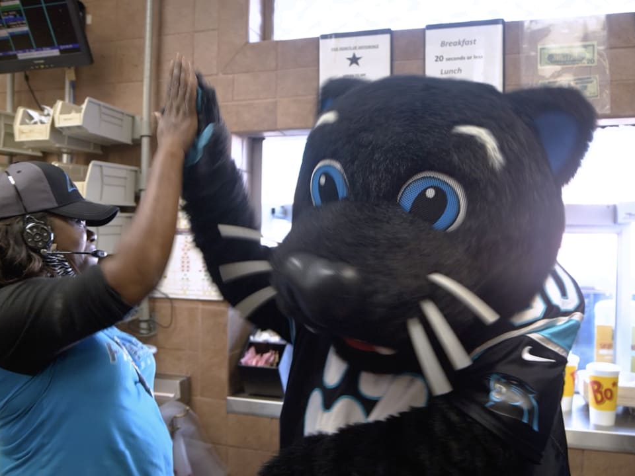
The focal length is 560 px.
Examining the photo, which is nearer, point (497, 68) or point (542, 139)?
point (542, 139)

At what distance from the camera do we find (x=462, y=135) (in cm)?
67

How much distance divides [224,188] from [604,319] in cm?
206

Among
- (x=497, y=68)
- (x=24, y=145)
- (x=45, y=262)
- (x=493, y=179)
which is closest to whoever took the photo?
(x=493, y=179)

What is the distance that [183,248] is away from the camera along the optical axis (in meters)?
2.74

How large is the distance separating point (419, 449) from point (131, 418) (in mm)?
746

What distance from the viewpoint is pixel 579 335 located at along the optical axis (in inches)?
97.6

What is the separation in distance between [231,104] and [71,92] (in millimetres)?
922

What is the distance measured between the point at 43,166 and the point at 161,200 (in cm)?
47

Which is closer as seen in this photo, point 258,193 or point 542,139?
point 542,139

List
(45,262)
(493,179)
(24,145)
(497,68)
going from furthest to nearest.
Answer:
(24,145) → (497,68) → (45,262) → (493,179)

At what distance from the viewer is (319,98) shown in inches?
33.9

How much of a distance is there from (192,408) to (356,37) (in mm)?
1847

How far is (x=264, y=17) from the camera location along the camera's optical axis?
107 inches

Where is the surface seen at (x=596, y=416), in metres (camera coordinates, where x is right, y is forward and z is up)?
(1.09, 2.24, -0.70)

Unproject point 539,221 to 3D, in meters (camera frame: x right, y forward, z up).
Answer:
(0.27, 0.70, 0.02)

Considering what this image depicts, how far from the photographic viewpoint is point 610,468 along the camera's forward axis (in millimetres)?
2215

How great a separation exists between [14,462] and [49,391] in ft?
0.64

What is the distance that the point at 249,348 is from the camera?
267 centimetres

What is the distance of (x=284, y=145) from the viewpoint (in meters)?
2.71

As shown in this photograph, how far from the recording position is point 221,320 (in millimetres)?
2628

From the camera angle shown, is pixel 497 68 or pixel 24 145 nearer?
pixel 497 68

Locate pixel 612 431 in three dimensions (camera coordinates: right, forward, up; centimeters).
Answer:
(114, 221, -75)
